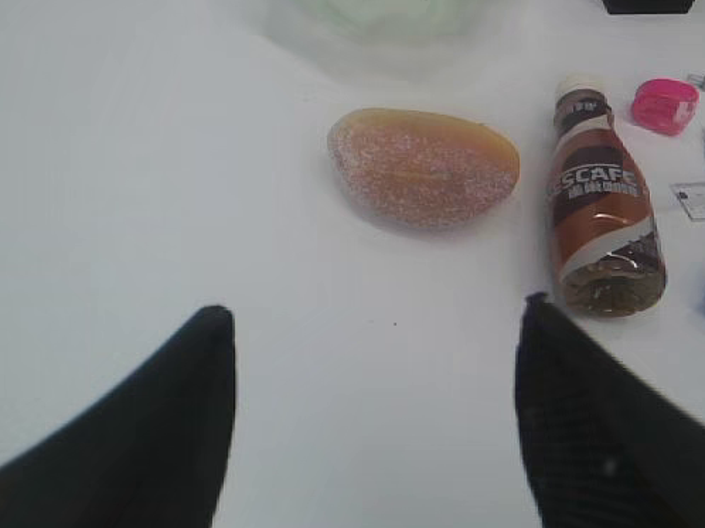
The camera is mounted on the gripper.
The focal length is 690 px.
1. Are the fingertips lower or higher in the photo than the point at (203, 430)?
The fingertips are higher in the photo.
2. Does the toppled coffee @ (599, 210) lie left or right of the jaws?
Right, no doubt.
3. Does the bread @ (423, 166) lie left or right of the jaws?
Right, no doubt.
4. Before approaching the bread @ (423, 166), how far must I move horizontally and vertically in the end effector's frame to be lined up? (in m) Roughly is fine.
The sideways and vertical offset from the gripper's axis to the bread @ (423, 166) is 0.03 m to the right and 0.06 m down.
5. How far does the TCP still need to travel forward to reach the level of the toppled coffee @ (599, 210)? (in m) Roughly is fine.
I'd say 0.25 m.
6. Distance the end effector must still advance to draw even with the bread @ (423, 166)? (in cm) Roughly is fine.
Still 26 cm.
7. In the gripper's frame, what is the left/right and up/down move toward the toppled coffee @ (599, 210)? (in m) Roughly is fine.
It's 0.13 m to the right and 0.08 m down in the gripper's frame.
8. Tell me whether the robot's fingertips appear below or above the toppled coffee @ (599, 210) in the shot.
The robot's fingertips appear below the toppled coffee @ (599, 210) in the shot.
